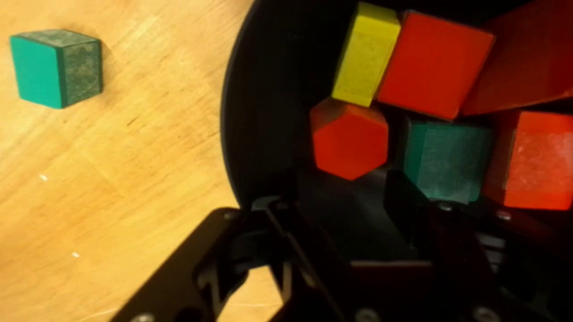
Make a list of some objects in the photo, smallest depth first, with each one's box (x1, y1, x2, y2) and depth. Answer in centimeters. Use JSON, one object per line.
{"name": "red block", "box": [462, 0, 573, 115], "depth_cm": 11.7}
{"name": "red block", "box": [482, 110, 573, 210], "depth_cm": 12.8}
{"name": "yellow block", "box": [331, 2, 401, 107], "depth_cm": 13.0}
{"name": "red block", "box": [377, 12, 495, 120], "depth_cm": 13.2}
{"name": "red block", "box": [310, 98, 388, 180], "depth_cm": 14.3}
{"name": "teal green block", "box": [398, 120, 494, 203], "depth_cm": 14.9}
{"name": "teal green block", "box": [10, 30, 103, 109], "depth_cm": 16.1}

